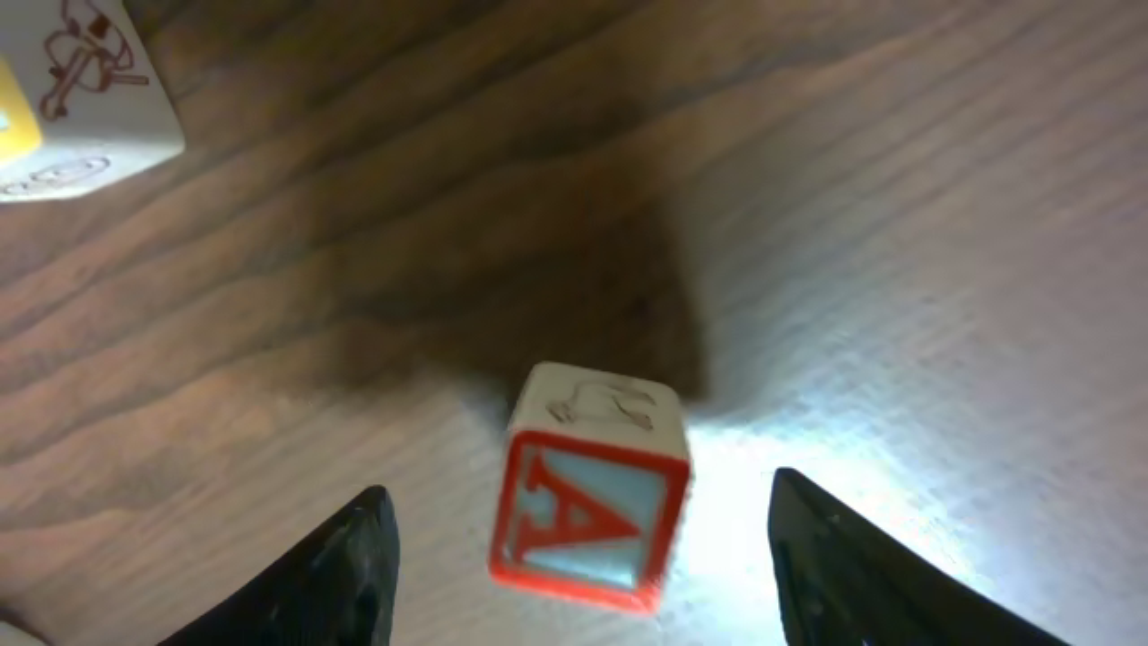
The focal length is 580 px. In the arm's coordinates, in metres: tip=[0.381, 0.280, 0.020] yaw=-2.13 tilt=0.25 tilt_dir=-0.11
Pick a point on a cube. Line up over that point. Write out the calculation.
Cube: at (601, 471)
Where the gripper would land: (566, 533)
Error right in the picture: about 0.005 m
Error up in the picture: about 0.013 m
Picture right, in the arm's axes = (cos(yaw), sin(yaw)) = (cos(-2.13), sin(-2.13)) = (-0.531, -0.848)
Picture up, in the arm's axes = (-sin(yaw), cos(yaw)) = (0.848, -0.531)
Move = error right * picture right + error up * picture up = 0.005 * (-0.531, -0.848) + 0.013 * (0.848, -0.531) = (0.008, -0.011) m
New position = tip + move = (0.381, 0.280) + (0.008, -0.011) = (0.389, 0.269) m
Length of the move = sqrt(0.008^2 + (-0.011)^2) = 0.014 m
Already lined up (within 0.02 m)? 0.014 < 0.02, so yes
